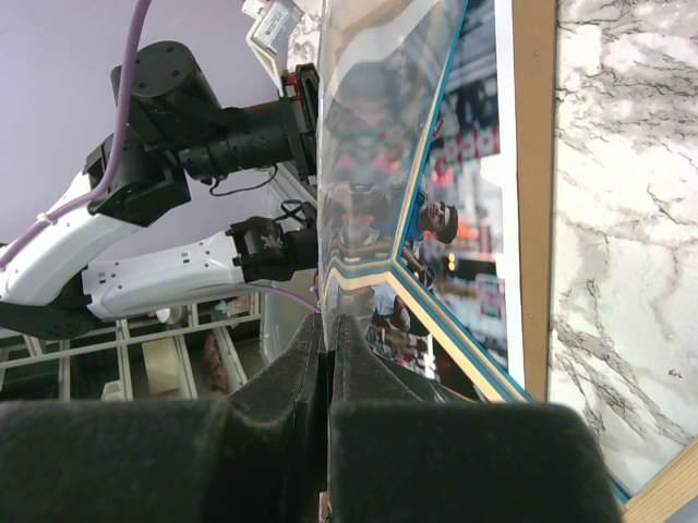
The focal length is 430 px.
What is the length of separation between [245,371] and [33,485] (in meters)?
2.85

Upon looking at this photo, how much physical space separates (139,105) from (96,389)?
270.7 cm

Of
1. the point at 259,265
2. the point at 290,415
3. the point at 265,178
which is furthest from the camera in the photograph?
the point at 265,178

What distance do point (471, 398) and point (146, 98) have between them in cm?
39.0

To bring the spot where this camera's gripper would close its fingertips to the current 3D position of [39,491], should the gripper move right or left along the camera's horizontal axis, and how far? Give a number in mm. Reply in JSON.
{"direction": "left", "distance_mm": 16}

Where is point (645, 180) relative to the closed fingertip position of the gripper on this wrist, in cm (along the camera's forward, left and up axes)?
(10.4, -18.2, 7.0)

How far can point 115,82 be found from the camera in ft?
1.09

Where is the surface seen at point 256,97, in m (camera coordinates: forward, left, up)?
(0.783, 0.175, 0.305)

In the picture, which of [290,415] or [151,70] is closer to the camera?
[290,415]

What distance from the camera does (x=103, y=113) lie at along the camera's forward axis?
68.7cm

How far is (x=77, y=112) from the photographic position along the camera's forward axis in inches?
26.41

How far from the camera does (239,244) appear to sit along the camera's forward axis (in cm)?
58.3

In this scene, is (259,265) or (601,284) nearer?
(601,284)

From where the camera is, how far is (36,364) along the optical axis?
2.33 meters

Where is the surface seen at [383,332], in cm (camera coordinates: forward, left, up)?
(54.6, -4.0, -8.8)

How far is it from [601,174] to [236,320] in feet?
8.91

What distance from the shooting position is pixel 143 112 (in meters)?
0.34

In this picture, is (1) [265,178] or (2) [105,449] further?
(1) [265,178]

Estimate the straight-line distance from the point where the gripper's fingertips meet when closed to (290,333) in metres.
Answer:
0.79

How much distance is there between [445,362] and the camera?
0.44 meters

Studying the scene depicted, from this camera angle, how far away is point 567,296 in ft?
1.02

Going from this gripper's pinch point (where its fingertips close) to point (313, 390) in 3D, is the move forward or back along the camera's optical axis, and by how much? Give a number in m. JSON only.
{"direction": "back", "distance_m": 0.068}

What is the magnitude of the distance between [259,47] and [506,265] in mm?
282

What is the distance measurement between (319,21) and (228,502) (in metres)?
0.67

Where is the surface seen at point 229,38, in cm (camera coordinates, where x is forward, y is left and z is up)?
(71.2, 20.5, 37.8)

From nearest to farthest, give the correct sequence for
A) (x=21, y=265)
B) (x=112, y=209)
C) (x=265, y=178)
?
(x=112, y=209) < (x=21, y=265) < (x=265, y=178)

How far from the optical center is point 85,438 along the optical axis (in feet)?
0.10
